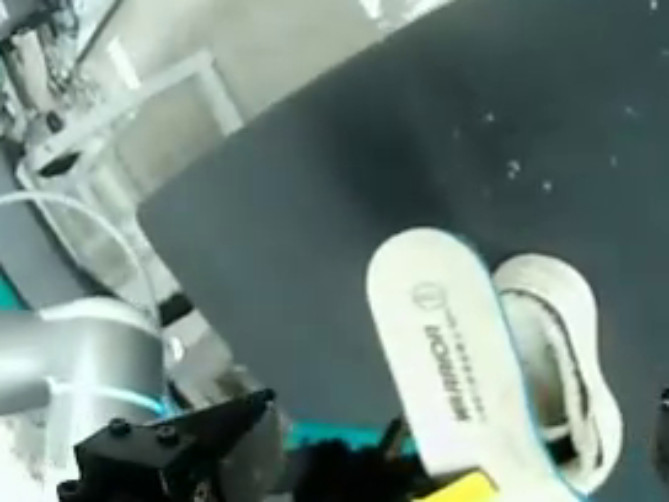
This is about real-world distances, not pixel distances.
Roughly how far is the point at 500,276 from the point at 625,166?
0.406 ft

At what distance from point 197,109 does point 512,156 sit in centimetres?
154.1

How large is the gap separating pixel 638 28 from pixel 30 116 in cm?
322.5

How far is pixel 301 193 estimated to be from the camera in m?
0.460

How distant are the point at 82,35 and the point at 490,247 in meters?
1.986

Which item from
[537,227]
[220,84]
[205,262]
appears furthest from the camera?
[220,84]

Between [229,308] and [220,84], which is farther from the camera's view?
[220,84]

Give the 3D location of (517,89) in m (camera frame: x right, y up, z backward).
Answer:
(0.107, 0.097, -0.285)

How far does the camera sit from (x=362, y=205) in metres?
0.423

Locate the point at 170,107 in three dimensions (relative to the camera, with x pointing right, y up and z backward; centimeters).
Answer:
(-60.6, 49.4, -175.9)

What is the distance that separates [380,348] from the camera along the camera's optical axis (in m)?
0.540

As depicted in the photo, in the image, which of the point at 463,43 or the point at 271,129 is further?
the point at 271,129

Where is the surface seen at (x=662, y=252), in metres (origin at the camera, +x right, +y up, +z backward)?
(0.210, -0.003, -0.288)

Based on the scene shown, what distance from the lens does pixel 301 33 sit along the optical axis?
1.271 m

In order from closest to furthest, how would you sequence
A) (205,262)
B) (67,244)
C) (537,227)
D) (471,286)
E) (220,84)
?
(471,286)
(537,227)
(205,262)
(67,244)
(220,84)

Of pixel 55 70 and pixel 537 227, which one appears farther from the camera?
pixel 55 70

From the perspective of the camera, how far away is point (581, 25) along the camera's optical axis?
23.8cm

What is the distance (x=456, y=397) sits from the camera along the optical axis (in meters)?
0.231

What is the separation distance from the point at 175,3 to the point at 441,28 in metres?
1.468

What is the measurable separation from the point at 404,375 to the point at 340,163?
21.3 centimetres

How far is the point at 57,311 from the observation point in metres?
0.388

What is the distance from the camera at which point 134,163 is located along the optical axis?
84.54 inches

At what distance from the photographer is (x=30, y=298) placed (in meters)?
1.866
